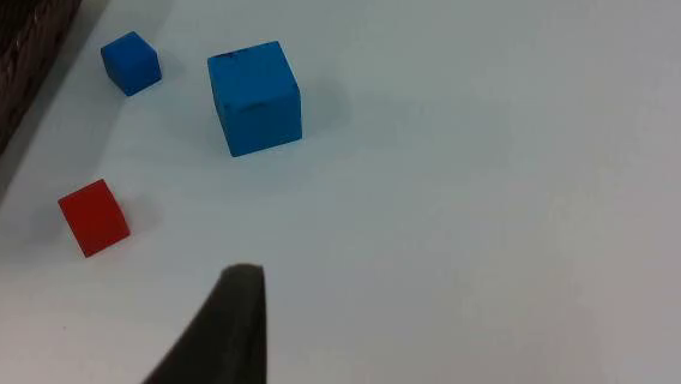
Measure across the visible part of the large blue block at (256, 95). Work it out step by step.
Actual size ≈ 6.8 cm
Edges: (244, 48), (270, 146)
Apparent size = √((270 − 244)² + (146 − 48)²) = 101 px
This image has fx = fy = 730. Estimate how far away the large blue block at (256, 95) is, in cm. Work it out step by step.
Depth = focal length × actual size ÷ apparent size = 730 × 6.8 ÷ 101 = 49.1 cm
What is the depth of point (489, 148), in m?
0.48
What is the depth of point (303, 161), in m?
0.48
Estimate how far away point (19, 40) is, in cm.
48.0
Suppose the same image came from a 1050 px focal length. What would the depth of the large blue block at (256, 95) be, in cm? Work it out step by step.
Depth = focal length × actual size ÷ apparent size = 1050 × 6.8 ÷ 101 = 70.7 cm
